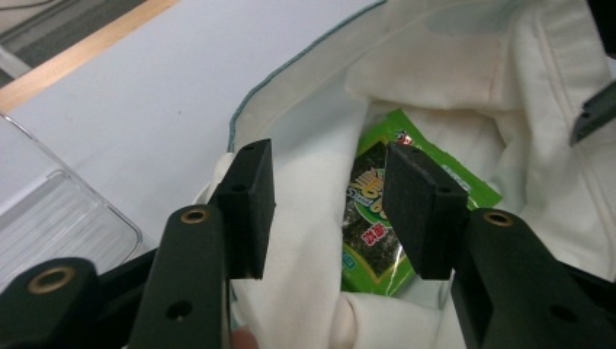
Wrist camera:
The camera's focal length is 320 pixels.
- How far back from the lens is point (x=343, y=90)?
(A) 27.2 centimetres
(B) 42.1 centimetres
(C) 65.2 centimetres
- (A) 27.2 centimetres
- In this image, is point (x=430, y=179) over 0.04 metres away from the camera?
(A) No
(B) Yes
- (B) Yes
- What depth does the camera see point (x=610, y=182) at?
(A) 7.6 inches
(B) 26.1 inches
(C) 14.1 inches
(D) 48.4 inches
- (A) 7.6 inches
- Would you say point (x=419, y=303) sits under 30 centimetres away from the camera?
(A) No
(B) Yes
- (B) Yes
